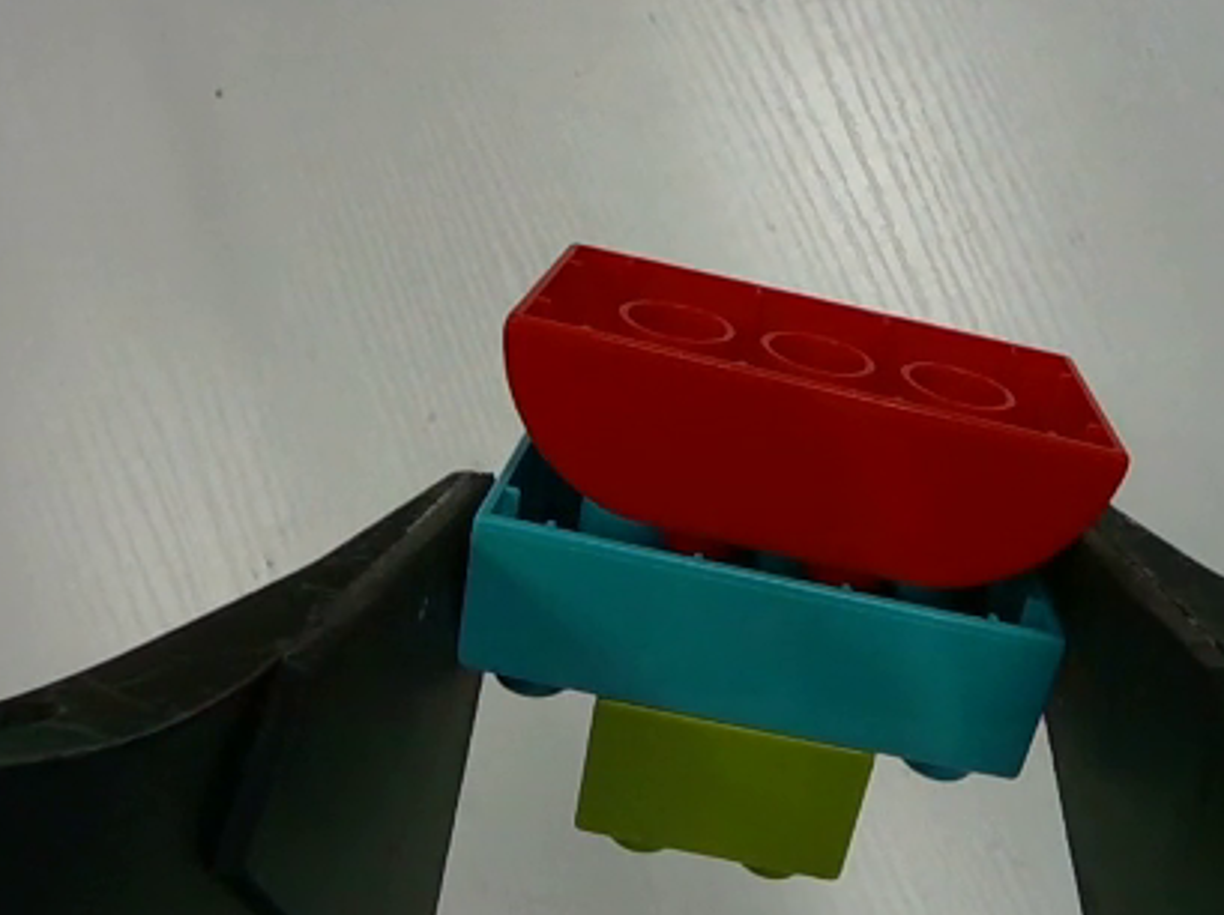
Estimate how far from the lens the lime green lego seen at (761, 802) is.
13.4 centimetres
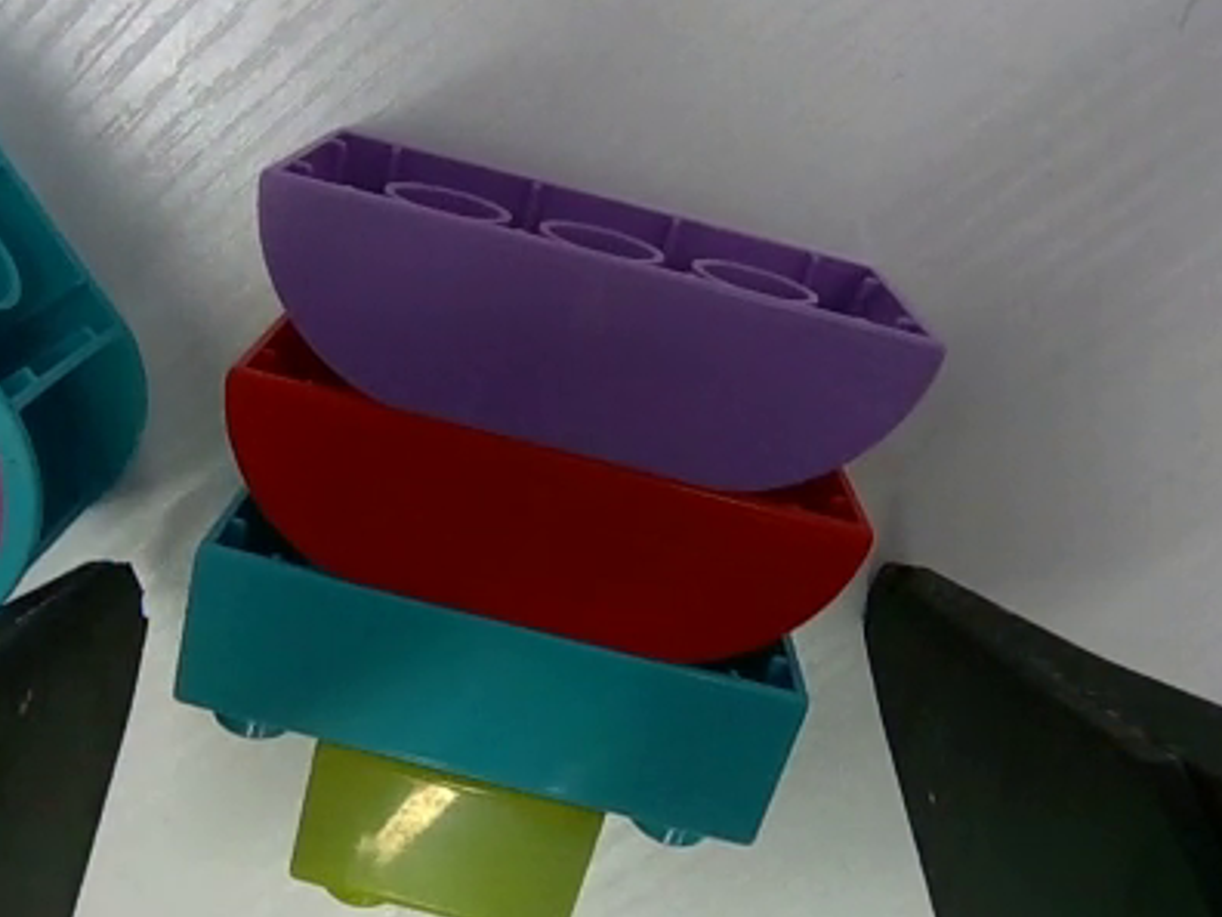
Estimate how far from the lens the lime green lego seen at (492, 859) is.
12.9 centimetres
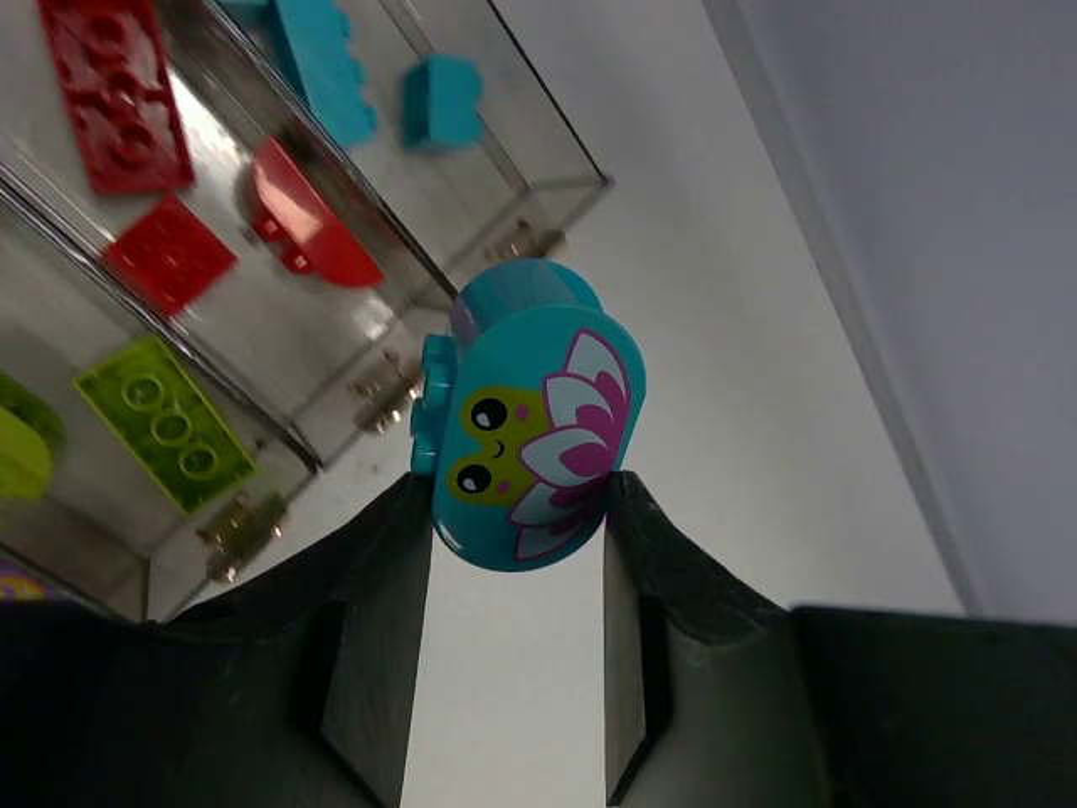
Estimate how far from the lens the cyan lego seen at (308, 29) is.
22.3 centimetres
